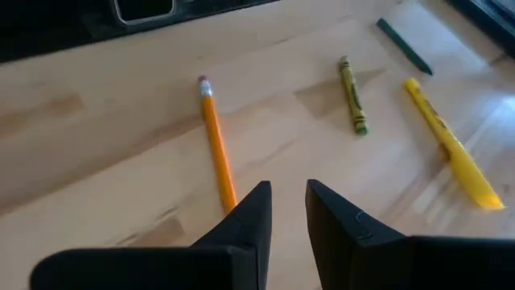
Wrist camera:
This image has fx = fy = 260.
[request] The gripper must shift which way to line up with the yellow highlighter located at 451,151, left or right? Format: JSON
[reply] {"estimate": "right"}
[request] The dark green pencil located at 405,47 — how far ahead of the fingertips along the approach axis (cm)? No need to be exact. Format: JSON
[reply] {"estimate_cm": 22}
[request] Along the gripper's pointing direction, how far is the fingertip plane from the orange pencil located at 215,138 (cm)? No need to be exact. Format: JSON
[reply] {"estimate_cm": 7}
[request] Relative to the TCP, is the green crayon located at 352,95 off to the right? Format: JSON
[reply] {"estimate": true}
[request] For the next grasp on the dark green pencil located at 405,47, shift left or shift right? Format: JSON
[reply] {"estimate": "right"}
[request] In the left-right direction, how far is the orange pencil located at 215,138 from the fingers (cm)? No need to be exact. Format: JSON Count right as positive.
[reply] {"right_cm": -4}
